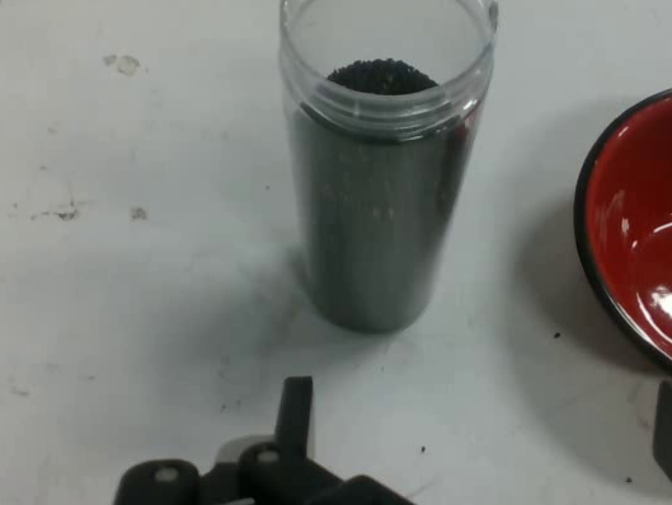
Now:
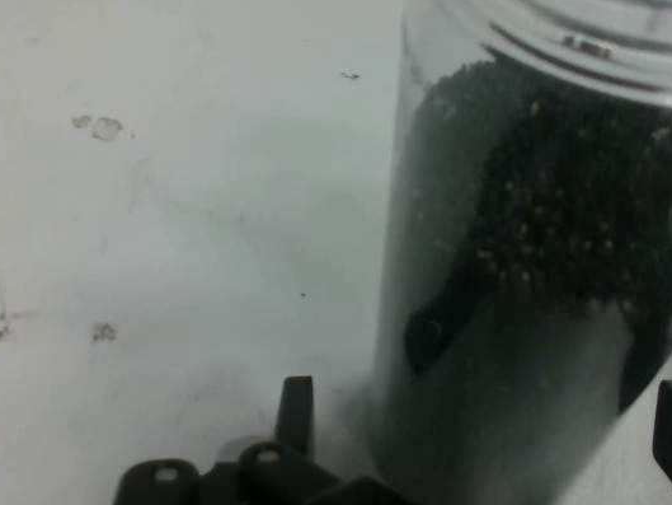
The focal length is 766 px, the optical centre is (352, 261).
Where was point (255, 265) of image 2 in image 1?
[235, 168]
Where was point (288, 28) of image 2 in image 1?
out of view
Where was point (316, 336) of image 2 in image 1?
[275, 216]
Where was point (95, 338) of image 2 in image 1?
[133, 218]
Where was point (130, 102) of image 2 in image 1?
[143, 43]
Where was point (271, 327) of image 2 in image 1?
[245, 210]
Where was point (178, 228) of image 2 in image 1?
[182, 141]
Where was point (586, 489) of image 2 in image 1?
[435, 308]
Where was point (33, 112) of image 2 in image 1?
[75, 53]
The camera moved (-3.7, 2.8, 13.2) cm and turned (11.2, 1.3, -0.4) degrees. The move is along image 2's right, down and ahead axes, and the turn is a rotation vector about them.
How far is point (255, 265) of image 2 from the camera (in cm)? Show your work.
Same point in image 1: (235, 168)
Lens distortion: small
With the camera's turn undone = (235, 168) rotated by (-11.2, -1.3, 0.4) degrees = (218, 317)
Parallax in y = 317 - 265 = 52 px
Pixels from centre = 317 - 261 = 56 px
Depth = (focal length · move down - pixels from centre · move ahead) / parallax = (766 · 2.8 - 56 · 13.2) / 52 = (2144.8 - 739.2) / 52 = 1405.6 / 52 = 27.0 cm
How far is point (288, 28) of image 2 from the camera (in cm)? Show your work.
Same point in image 1: out of view, so can't triangulate
Depth by eye ≈ 34.5 cm
